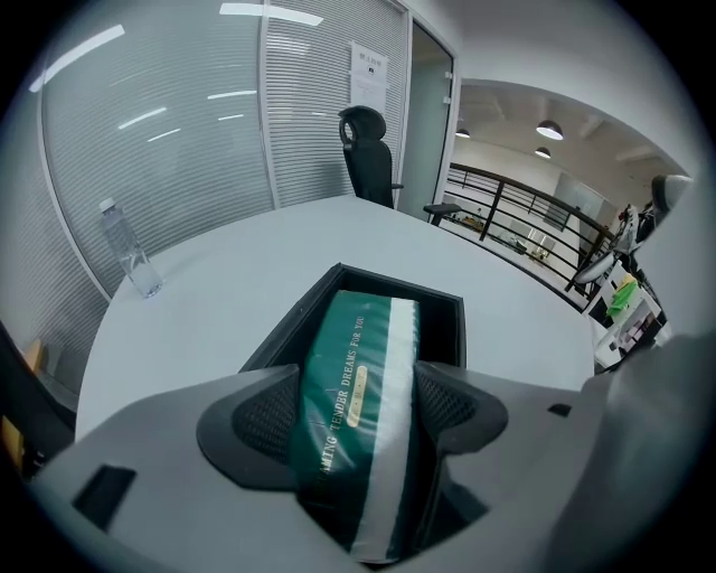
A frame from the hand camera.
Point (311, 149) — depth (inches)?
About 31.0 inches.
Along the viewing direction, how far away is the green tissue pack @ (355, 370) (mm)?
Its depth is about 88 millimetres.
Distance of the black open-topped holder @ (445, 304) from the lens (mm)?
I'd estimate 143 millimetres.
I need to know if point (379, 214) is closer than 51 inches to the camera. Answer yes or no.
Yes.
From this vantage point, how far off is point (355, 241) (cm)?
It's roughly 40.0 centimetres from the lens.
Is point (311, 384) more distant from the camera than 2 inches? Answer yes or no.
Yes.
